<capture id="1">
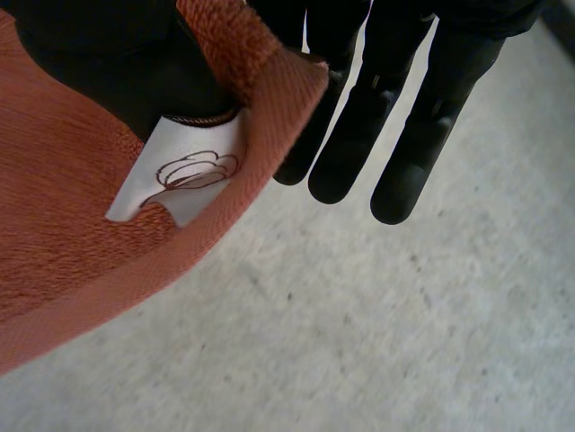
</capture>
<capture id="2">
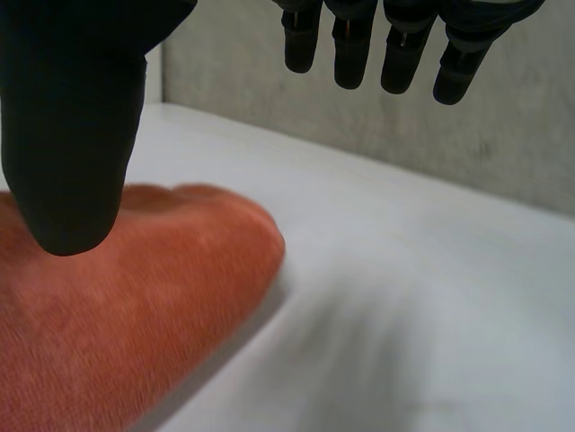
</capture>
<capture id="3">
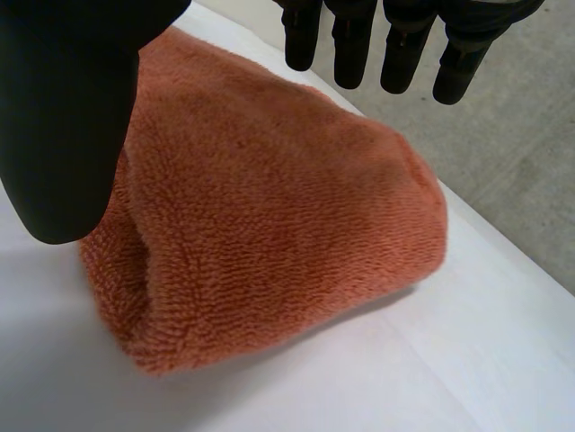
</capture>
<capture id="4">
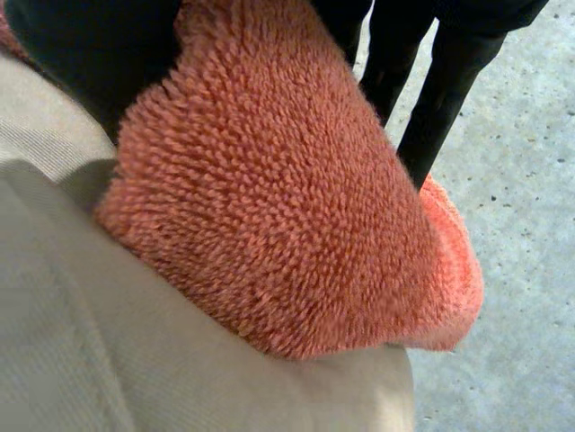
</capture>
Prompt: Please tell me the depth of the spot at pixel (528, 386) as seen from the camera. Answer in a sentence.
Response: The spot at pixel (528, 386) sits 44.3 cm from the camera.

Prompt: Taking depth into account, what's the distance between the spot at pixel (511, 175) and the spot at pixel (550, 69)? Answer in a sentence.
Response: distance from the spot at pixel (511, 175) to the spot at pixel (550, 69) is roughly 17.6 cm

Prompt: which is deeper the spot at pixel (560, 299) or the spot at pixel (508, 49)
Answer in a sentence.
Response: Out of the spot at pixel (560, 299) and the spot at pixel (508, 49), the one further from the camera is the spot at pixel (508, 49).

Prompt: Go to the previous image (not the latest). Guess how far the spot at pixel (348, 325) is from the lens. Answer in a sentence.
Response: The camera's distance to the spot at pixel (348, 325) comes out to 18.0 cm.

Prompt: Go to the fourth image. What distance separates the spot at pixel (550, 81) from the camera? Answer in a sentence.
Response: The distance between the lens and the spot at pixel (550, 81) is 51.3 cm.

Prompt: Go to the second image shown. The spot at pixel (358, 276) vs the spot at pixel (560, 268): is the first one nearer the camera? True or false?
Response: True.

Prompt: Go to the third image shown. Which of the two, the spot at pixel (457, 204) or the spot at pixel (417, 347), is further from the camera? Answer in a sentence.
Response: Of the spot at pixel (457, 204) and the spot at pixel (417, 347), the more remote from the camera is the spot at pixel (457, 204).

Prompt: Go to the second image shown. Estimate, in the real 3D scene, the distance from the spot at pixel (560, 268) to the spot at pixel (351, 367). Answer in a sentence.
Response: distance from the spot at pixel (560, 268) to the spot at pixel (351, 367) is roughly 31.8 cm

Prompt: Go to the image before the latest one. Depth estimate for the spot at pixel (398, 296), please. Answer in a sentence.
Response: In camera coordinates, the spot at pixel (398, 296) has a depth of 22.9 cm.

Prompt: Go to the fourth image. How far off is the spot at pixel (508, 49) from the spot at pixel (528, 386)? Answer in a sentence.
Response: From the spot at pixel (528, 386) to the spot at pixel (508, 49) it is 47.5 cm.

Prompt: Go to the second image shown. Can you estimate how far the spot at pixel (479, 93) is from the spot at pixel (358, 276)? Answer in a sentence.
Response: The actual distance between the spot at pixel (358, 276) and the spot at pixel (479, 93) is close to 44.2 cm.

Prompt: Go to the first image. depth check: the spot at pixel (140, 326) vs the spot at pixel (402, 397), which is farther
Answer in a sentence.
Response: Of the spot at pixel (140, 326) and the spot at pixel (402, 397), the camera is farther from the spot at pixel (402, 397).

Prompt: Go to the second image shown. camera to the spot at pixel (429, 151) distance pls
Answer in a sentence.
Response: The camera is separated from the spot at pixel (429, 151) by 65.1 cm.

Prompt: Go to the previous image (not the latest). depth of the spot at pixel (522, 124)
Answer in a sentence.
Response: The distance from the camera to the spot at pixel (522, 124) is 61.3 cm.

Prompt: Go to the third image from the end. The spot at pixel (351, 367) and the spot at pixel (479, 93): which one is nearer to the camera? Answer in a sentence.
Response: Between the spot at pixel (351, 367) and the spot at pixel (479, 93), the one more in the foreground is the spot at pixel (351, 367).

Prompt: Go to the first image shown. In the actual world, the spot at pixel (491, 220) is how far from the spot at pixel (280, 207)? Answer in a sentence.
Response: In the real scene, the spot at pixel (491, 220) and the spot at pixel (280, 207) are separated by 50.1 cm, point to point.

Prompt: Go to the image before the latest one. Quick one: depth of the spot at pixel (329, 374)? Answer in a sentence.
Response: Seen from the camera, the spot at pixel (329, 374) lies at a depth of 14.9 cm.

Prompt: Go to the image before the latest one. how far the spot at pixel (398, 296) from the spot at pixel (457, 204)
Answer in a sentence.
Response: The spot at pixel (398, 296) and the spot at pixel (457, 204) sit about 43.5 cm from each other.

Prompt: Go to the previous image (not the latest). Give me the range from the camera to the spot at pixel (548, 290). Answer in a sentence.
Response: From the lens, the spot at pixel (548, 290) is about 49.0 cm away.

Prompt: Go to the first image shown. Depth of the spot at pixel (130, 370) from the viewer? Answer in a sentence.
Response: The spot at pixel (130, 370) has a depth from the camera of 47.3 cm.

